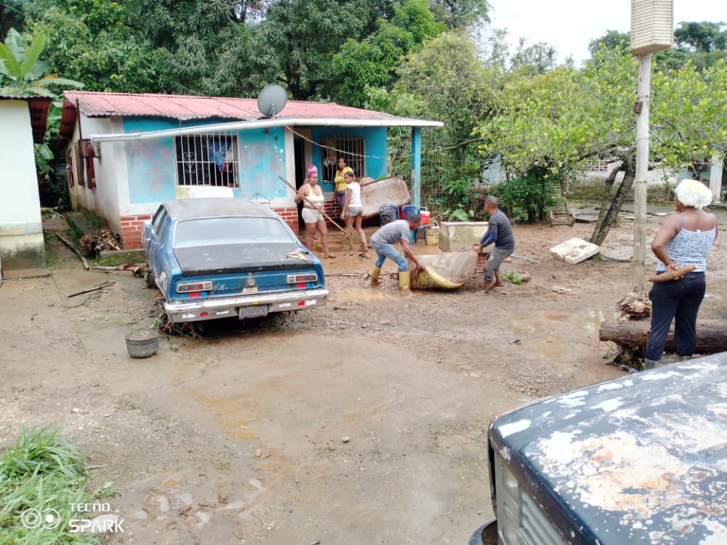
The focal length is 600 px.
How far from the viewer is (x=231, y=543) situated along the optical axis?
11.1 ft

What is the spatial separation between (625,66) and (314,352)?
6.96 m

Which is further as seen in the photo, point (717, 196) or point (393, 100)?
point (717, 196)

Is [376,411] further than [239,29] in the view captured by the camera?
No

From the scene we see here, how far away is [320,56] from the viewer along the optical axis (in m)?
20.0

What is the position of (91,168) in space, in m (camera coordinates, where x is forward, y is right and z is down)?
(14.22, -6.47, -2.46)

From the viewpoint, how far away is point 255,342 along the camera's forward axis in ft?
22.6

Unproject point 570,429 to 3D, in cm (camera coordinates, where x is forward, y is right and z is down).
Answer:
(227, 78, 59)

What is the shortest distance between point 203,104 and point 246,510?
36.4 ft

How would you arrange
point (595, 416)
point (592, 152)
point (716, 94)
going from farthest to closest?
point (592, 152) > point (716, 94) > point (595, 416)

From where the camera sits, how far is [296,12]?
19.1 m

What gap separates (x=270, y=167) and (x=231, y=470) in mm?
9388

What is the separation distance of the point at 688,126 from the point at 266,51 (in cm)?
1385

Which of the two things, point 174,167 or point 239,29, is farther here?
point 239,29

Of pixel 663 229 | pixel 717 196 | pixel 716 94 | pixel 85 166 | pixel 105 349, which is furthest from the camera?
pixel 717 196

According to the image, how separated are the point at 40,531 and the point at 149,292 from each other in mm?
6125

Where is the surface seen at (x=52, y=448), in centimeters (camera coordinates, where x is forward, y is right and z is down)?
(409, -212, 120)

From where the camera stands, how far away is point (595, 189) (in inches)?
984

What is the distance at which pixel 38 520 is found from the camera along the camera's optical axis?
3428 millimetres

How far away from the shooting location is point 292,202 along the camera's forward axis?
13.0m

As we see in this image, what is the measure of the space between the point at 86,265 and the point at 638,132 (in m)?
9.20

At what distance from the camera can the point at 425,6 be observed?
67.6 ft

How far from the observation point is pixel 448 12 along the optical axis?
23.1m
